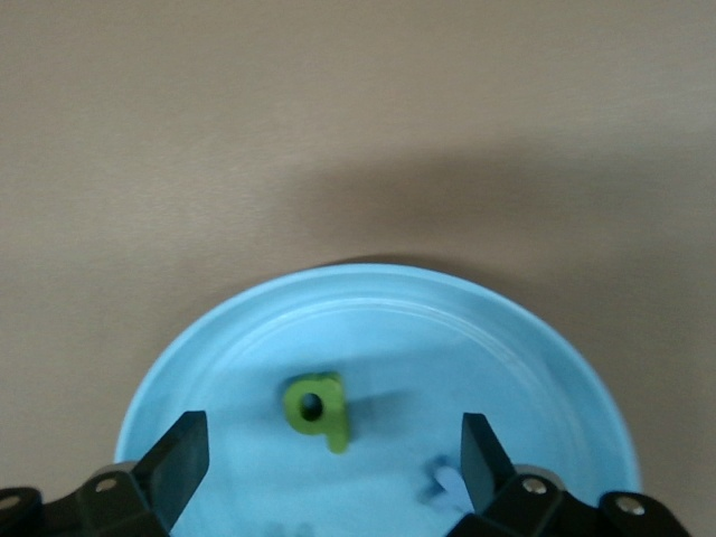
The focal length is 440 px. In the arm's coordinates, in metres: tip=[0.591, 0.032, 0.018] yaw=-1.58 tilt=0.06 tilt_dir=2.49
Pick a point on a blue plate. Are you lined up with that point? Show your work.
Blue plate: at (426, 347)
Spot straight below the gripper: (336, 425)
Gap right in the image ~ 0.037 m
Gap up in the image ~ 0.029 m
Image right, in the arm's axes = (cos(yaw), sin(yaw)) = (cos(-1.58), sin(-1.58)) = (-0.009, -1.000)
Image up, in the arm's axes = (-sin(yaw), cos(yaw)) = (1.000, -0.009)
Move = gap right * image right + gap up * image up = 0.037 * (-0.009, -1.000) + 0.029 * (1.000, -0.009) = (0.029, -0.037) m
Target = tip + move = (0.591, 0.032) + (0.029, -0.037) = (0.620, -0.005) m
Distance to move = sqrt(0.029**2 + (-0.037)**2) = 0.047 m
Lined up (within 0.02 m)? 0.047 >= 0.02, so no
